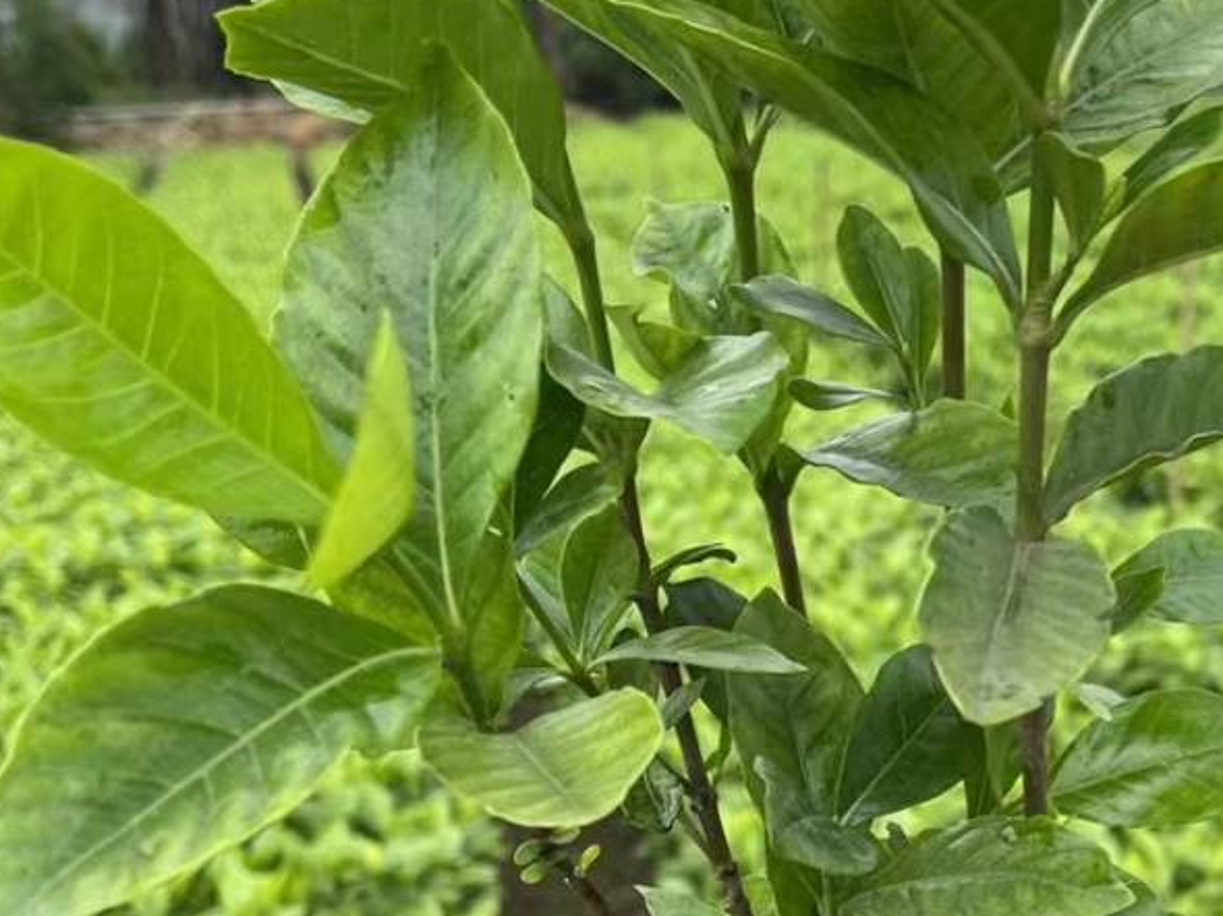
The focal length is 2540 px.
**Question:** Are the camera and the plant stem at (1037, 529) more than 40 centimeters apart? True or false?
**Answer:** true

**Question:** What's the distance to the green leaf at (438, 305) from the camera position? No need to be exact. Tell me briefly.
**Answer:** 47 centimeters or so.

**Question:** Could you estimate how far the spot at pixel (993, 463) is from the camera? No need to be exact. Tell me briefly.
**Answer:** Close to 50 centimeters.

